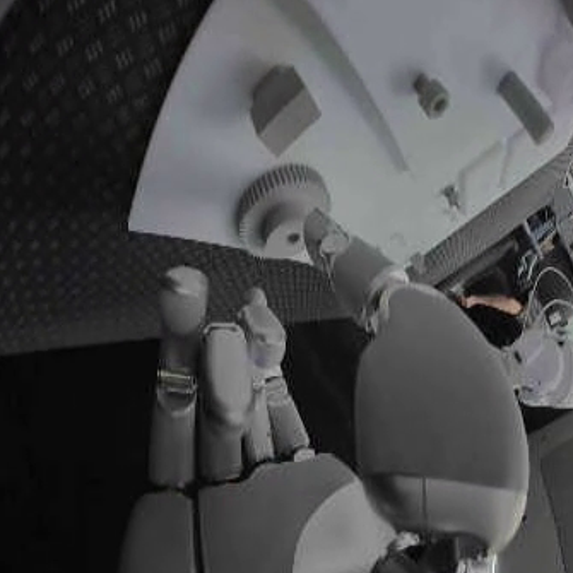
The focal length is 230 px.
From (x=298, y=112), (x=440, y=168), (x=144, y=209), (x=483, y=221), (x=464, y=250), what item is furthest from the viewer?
(x=464, y=250)

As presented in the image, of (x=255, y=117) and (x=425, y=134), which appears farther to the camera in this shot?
(x=425, y=134)

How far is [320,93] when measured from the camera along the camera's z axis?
0.095 m

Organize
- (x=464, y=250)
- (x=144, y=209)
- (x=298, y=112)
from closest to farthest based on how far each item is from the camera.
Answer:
(x=298, y=112)
(x=144, y=209)
(x=464, y=250)

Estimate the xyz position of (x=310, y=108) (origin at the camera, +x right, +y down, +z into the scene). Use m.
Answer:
(0.007, -0.050, 0.073)

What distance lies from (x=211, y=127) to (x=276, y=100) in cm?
3.3

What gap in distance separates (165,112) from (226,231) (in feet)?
0.258

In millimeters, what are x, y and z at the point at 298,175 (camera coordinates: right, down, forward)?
(6, -50, 125)

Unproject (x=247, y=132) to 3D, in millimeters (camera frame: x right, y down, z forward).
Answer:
(-19, -58, 100)

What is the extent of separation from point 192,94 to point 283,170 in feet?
0.193

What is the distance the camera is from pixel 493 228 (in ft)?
1.298

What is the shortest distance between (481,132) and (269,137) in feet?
0.542

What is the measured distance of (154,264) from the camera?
15.0 cm

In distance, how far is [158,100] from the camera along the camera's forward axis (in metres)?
0.079

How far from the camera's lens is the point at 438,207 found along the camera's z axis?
227mm

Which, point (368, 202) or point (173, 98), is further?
point (368, 202)

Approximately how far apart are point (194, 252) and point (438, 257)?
18.37 inches

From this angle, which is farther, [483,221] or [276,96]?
[483,221]

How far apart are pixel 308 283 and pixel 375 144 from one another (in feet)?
0.553

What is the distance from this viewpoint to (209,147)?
99 mm

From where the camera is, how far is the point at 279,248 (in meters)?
0.148

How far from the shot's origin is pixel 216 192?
122mm

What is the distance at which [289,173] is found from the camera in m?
0.124
